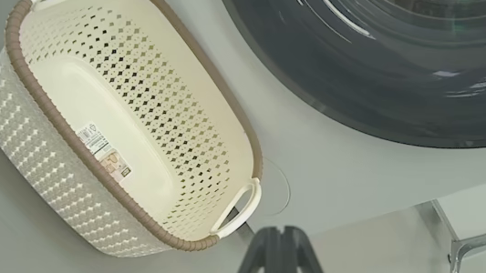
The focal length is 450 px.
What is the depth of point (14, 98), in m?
0.37
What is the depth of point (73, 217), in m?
0.44
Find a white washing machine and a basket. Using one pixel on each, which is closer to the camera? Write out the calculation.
White washing machine: at (467, 15), depth ≈ 42.6 cm
Basket: at (115, 120), depth ≈ 56.6 cm
Compare the depths: 42.6 < 56.6
Closer: white washing machine
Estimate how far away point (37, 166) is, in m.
0.40
